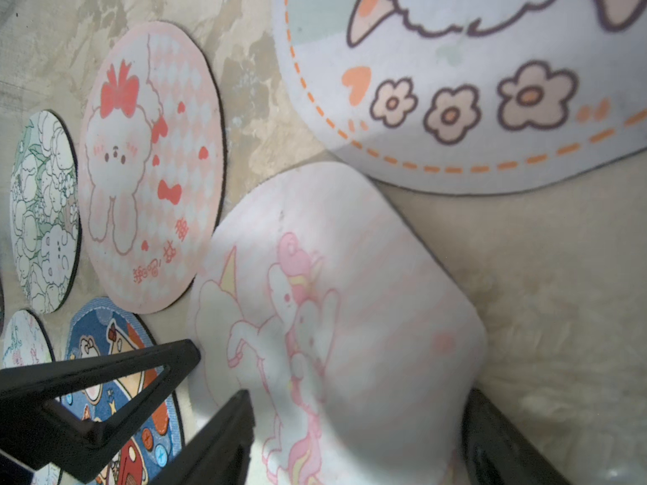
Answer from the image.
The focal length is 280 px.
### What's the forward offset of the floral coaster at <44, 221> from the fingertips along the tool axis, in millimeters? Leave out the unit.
190

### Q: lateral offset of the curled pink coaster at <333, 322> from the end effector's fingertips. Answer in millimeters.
10 left

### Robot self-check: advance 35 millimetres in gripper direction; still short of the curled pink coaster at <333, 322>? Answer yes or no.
No

